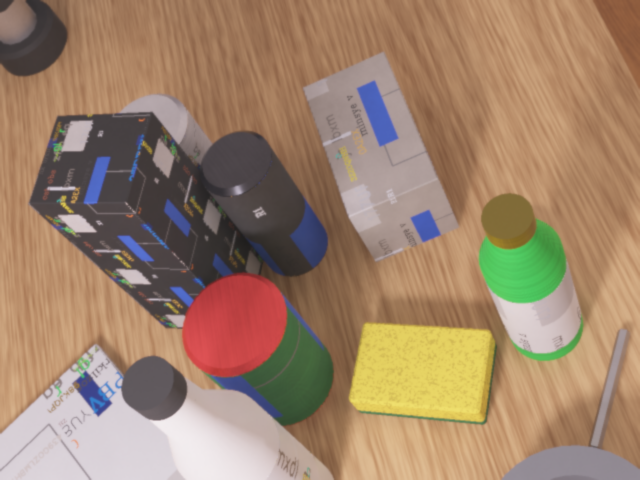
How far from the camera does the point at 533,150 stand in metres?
0.81

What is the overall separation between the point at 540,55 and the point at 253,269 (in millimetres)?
286

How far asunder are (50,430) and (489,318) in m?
0.35

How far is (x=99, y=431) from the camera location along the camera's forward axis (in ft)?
2.63

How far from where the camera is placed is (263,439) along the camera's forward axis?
2.015 feet

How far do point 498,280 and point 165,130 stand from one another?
0.23 metres

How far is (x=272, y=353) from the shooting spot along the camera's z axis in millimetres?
678

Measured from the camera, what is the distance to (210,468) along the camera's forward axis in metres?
0.60

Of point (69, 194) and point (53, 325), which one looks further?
point (53, 325)

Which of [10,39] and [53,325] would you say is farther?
[10,39]

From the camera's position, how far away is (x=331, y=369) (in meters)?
0.77

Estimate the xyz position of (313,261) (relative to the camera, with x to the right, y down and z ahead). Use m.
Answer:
(-0.005, 0.016, 0.812)

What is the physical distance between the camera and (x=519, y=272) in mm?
625

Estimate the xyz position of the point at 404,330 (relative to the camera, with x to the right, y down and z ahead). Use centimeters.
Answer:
(5.9, 6.3, 74.3)

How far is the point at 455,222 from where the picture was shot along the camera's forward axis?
0.79m

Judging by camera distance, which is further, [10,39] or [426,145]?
[10,39]

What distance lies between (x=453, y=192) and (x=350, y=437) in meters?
0.20
